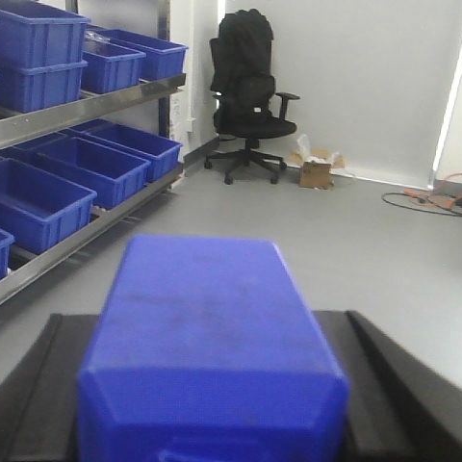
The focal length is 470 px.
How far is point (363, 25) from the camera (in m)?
3.119
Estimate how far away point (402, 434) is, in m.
0.075
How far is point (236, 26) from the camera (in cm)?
321.0
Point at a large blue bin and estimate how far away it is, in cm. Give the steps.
Pixel: (209, 366)
Opposite edges: (89, 348), (329, 348)
Size in pixels = 329 − 89 = 240 px
True size ≈ 3.8 cm
Depth = focal length × true size ÷ size in pixels = 470 × 3.8 ÷ 240 = 7.4 cm
